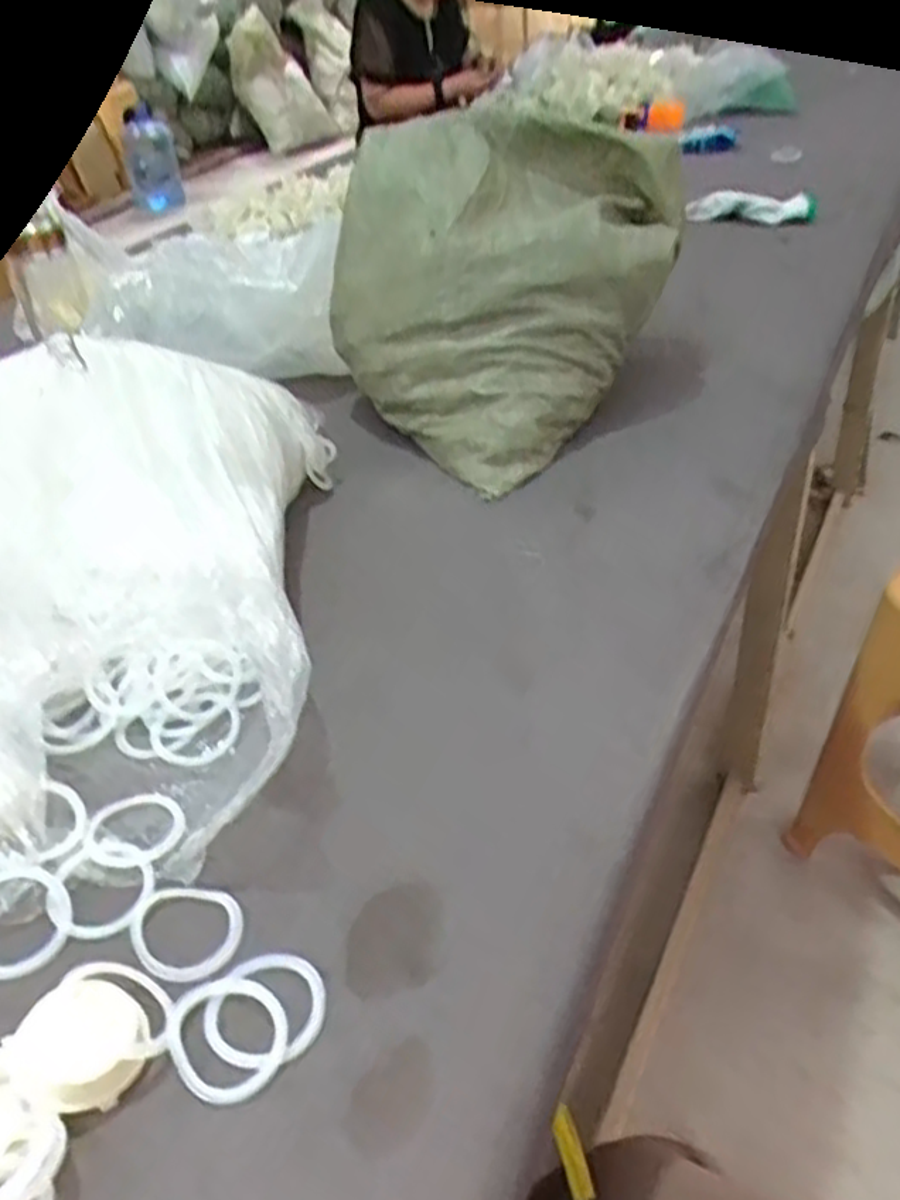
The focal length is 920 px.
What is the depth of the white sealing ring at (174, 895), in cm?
48.5
